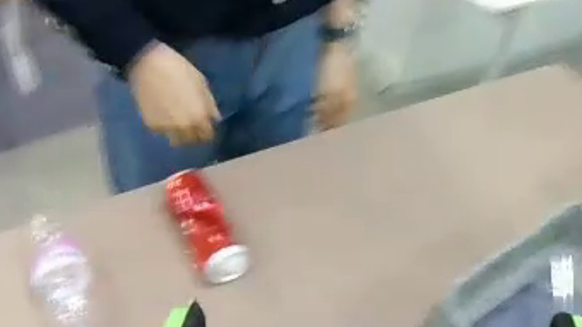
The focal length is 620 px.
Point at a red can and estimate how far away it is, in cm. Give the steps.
Position in the image: (194, 208)
Opposite edges: (185, 238), (225, 215)
Apparent size = √((225 − 185)² + (238 − 215)²) = 46 px
Actual size ≈ 5.1 cm
Distance from the camera = focal length × actual size ÷ apparent size = 620 × 5.1 ÷ 46 = 68.7 cm
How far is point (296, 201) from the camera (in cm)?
76.1
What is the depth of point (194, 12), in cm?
71.1
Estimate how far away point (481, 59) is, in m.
2.700
